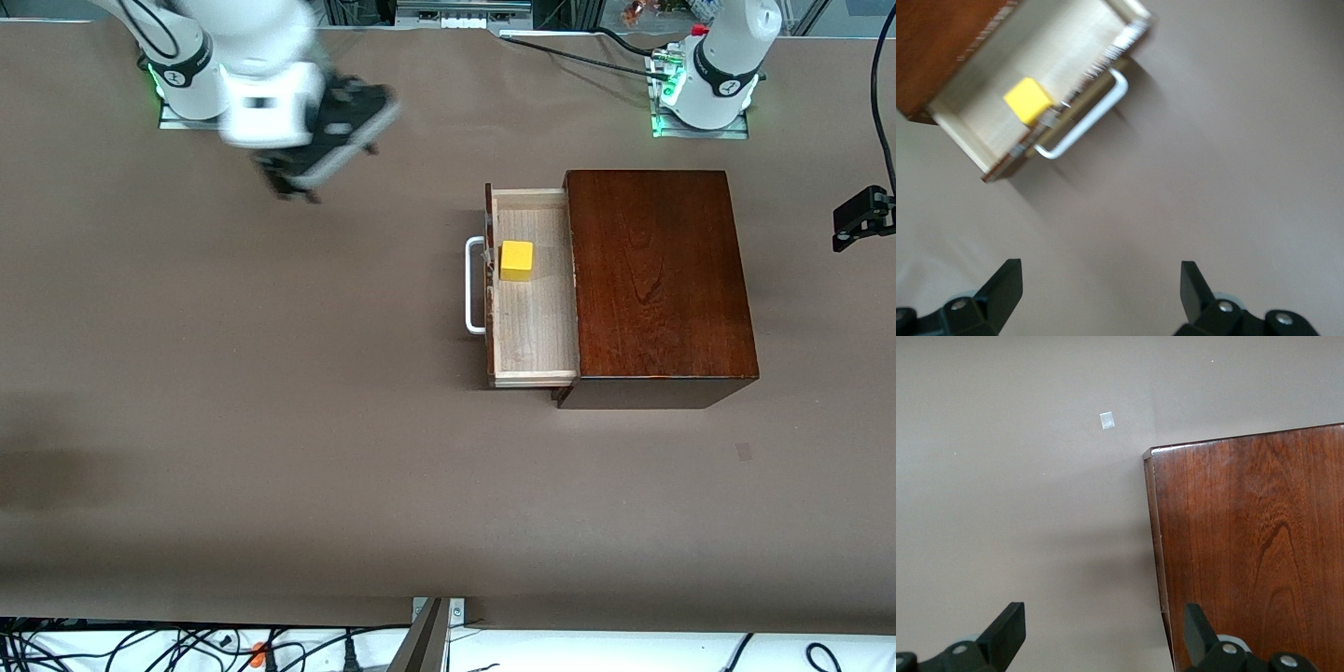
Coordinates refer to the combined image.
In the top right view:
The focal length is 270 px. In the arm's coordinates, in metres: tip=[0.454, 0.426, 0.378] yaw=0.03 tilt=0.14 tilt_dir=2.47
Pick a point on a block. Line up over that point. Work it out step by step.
Block: pixel (1027, 101)
Going straight down, the gripper lands at: (1135, 194)
Error right in the image ≈ -0.143 m
Error up in the image ≈ 0.154 m
Image right, in the arm's axes = (cos(yaw), sin(yaw)) = (cos(0.03), sin(0.03)) = (1.000, 0.030)
Image up, in the arm's axes = (-sin(yaw), cos(yaw)) = (-0.030, 1.000)
Move = error right × image right + error up × image up = -0.143 × (1.000, 0.030) + 0.154 × (-0.030, 1.000) = (-0.148, 0.150) m
Goal = tip + move = (0.454, 0.426) + (-0.148, 0.150) = (0.306, 0.576) m
Length of the move = √((-0.148)² + 0.150²) = 0.211 m
Already lined up (within 0.02 m)? 0.211 ≥ 0.02, so no
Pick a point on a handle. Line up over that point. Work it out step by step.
Handle: pixel (1085, 126)
Going straight down, the gripper lands at: (1135, 194)
Error right in the image ≈ -0.063 m
Error up in the image ≈ 0.117 m
Image right, in the arm's axes = (cos(yaw), sin(yaw)) = (cos(0.03), sin(0.03)) = (1.000, 0.030)
Image up, in the arm's axes = (-sin(yaw), cos(yaw)) = (-0.030, 1.000)
Move = error right × image right + error up × image up = -0.063 × (1.000, 0.030) + 0.117 × (-0.030, 1.000) = (-0.067, 0.115) m
Goal = tip + move = (0.454, 0.426) + (-0.067, 0.115) = (0.387, 0.541) m
Length of the move = √((-0.067)² + 0.115²) = 0.133 m
Already lined up (within 0.02 m)? 0.133 ≥ 0.02, so no
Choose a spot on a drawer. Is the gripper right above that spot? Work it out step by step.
Drawer: pixel (1057, 63)
Going straight down, the gripper lands at: (1135, 194)
Error right in the image ≈ -0.112 m
Error up in the image ≈ 0.221 m
Image right, in the arm's axes = (cos(yaw), sin(yaw)) = (cos(0.03), sin(0.03)) = (1.000, 0.030)
Image up, in the arm's axes = (-sin(yaw), cos(yaw)) = (-0.030, 1.000)
Move = error right × image right + error up × image up = -0.112 × (1.000, 0.030) + 0.221 × (-0.030, 1.000) = (-0.119, 0.218) m
Goal = tip + move = (0.454, 0.426) + (-0.119, 0.218) = (0.335, 0.644) m
Length of the move = √((-0.119)² + 0.218²) = 0.248 m
Lined up (within 0.02 m)? 0.248 ≥ 0.02, so no
